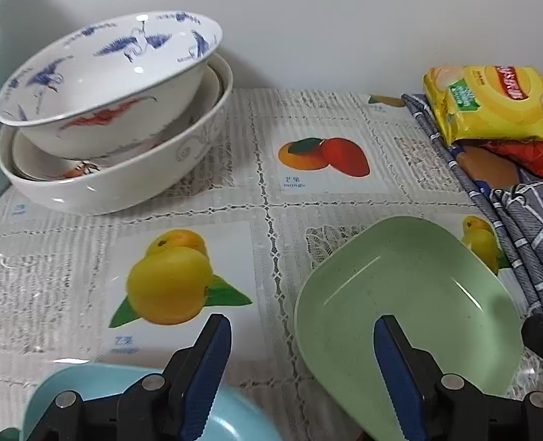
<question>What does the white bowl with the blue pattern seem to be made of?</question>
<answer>It seems to be made of a glossy ceramic or a similar hard material.</answer>
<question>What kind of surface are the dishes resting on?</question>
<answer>They are resting on a light-coloured covering printed with fruit and lines of text.</answer>
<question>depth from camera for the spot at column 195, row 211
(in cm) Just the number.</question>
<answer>22</answer>
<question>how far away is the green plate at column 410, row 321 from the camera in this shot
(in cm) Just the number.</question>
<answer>19</answer>
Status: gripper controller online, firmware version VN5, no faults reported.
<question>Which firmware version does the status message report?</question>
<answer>The status message reports firmware version VN5.</answer>
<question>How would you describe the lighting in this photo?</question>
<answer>Fairly soft and even</answer>
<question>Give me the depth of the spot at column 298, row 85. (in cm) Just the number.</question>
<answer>35</answer>
